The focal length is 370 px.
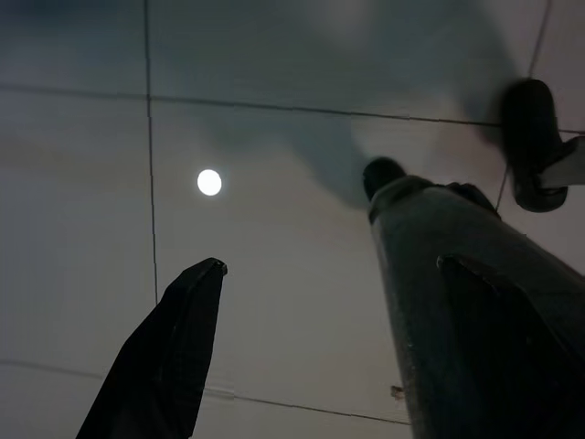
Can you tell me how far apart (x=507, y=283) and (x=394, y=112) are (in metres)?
0.493

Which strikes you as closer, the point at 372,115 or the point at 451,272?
the point at 451,272

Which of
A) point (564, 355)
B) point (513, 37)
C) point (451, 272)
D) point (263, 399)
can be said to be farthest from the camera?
point (263, 399)

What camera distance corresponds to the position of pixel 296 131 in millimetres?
560

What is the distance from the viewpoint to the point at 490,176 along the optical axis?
559 mm

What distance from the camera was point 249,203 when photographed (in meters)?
0.598

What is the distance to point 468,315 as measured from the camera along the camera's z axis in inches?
3.74

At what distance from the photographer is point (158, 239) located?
63.1cm

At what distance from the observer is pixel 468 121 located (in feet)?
1.768

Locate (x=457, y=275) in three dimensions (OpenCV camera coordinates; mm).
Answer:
(44, 16, 100)

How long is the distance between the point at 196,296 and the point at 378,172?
1.552ft

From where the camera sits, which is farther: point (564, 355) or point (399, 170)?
point (399, 170)

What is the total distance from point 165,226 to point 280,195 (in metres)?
0.203

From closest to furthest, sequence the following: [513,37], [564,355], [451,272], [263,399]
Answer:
[564,355]
[451,272]
[513,37]
[263,399]

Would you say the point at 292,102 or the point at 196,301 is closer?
the point at 196,301

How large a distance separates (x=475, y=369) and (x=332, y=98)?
499 mm

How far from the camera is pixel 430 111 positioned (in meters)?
0.536

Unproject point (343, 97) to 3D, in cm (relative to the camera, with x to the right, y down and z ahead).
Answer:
(6.7, -17.5, 53.9)

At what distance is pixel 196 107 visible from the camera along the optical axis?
56.4 cm

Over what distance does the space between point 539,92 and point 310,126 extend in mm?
308

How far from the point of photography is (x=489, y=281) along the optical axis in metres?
0.086

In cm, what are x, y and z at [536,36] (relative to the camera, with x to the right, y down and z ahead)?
(32.4, -24.7, 50.1)

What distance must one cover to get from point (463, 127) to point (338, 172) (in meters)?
0.193
